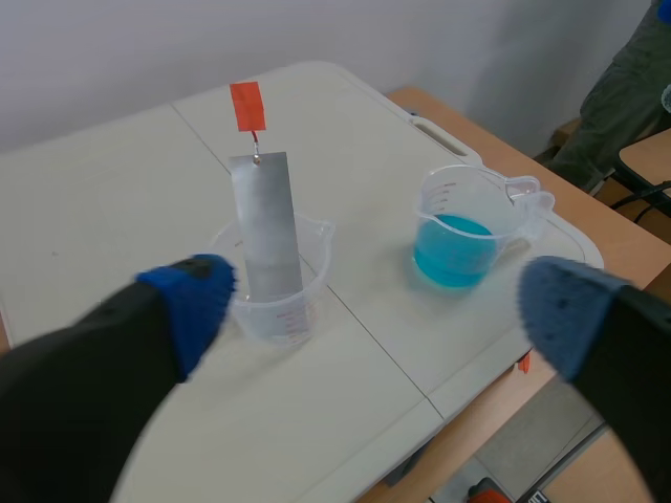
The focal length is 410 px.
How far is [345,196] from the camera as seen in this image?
479mm

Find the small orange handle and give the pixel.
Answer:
[249, 105]

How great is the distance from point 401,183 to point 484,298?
0.18 meters

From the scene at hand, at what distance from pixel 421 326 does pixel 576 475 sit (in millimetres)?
319

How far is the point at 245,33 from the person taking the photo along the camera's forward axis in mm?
731

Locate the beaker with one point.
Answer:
[278,308]

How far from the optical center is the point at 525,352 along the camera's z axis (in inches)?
14.25

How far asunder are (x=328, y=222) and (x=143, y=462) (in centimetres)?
27.7

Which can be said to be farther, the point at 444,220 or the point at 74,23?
the point at 74,23

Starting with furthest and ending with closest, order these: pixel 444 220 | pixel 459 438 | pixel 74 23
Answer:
pixel 74 23
pixel 459 438
pixel 444 220

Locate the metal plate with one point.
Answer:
(269, 224)

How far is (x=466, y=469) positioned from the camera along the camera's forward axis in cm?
119.6

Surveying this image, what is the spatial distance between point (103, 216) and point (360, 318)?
303mm

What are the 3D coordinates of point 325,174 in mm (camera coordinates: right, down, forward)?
(-17, -104, 503)

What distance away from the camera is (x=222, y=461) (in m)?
0.30

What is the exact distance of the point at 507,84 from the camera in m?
1.43

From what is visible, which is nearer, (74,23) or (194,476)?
(194,476)

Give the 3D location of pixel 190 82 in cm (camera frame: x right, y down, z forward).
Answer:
(-26.5, -31.6, 72.7)

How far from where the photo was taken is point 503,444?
49.05 inches

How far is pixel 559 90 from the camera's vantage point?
173.0 centimetres
